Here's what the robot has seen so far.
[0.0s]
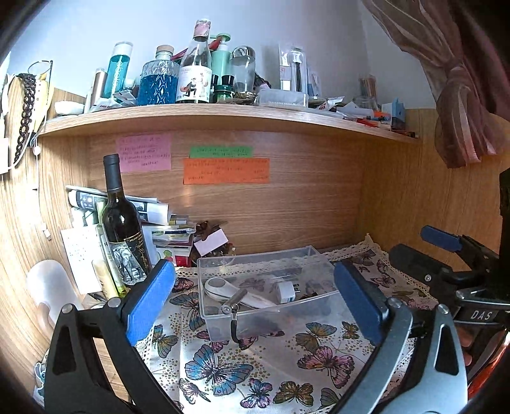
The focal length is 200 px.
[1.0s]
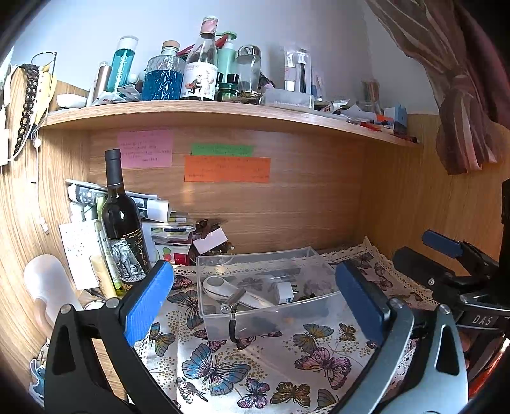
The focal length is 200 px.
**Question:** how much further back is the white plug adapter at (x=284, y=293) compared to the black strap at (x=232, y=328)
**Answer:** 0.112 m

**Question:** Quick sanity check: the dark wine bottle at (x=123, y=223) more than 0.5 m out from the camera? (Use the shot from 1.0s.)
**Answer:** Nope

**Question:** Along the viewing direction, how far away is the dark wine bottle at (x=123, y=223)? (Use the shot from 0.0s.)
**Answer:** 0.249 m

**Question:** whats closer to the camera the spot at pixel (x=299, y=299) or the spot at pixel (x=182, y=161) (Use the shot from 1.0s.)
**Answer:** The spot at pixel (x=299, y=299)

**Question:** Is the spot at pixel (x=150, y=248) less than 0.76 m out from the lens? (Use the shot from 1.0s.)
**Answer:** Yep

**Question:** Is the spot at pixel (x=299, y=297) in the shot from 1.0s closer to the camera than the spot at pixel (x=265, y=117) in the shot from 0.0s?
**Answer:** Nope

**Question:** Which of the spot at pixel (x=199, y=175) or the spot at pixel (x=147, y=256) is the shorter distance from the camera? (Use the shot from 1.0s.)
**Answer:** The spot at pixel (x=147, y=256)

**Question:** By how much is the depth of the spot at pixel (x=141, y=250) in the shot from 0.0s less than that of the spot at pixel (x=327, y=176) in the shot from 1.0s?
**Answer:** 0.242 m

